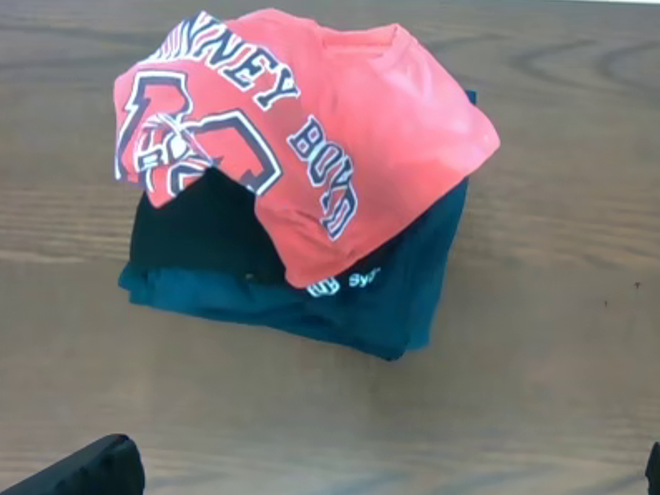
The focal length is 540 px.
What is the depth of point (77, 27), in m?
0.585
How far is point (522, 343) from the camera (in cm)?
48.3
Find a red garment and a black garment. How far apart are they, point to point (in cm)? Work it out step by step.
Red garment: at (325, 112), depth ≈ 40.4 cm
Black garment: at (203, 235), depth ≈ 41.1 cm
Difference in the image plane ≈ 13.1 cm
Depth difference = 41.1 - 40.4 = 0.7 cm
Straight-line distance = √(difference in the image plane² + depth difference²) = √(13.1² + 0.7²) = 13.1 cm
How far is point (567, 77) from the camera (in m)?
0.602
